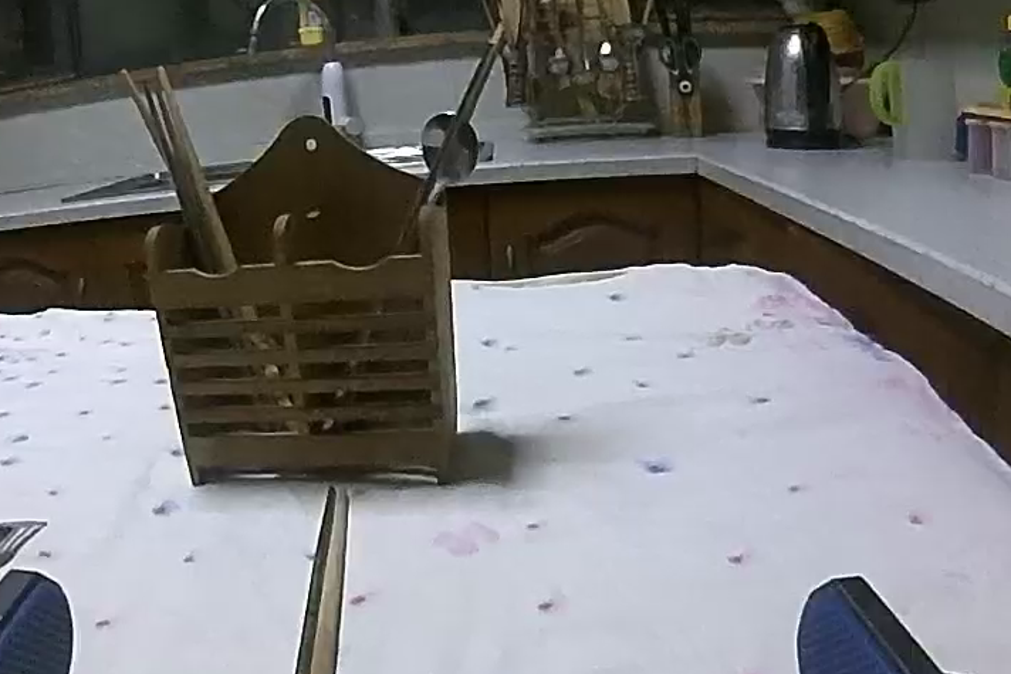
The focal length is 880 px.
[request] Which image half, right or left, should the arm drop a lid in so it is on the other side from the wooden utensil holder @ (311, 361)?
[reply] right
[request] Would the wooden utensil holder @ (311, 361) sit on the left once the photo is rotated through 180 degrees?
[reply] no
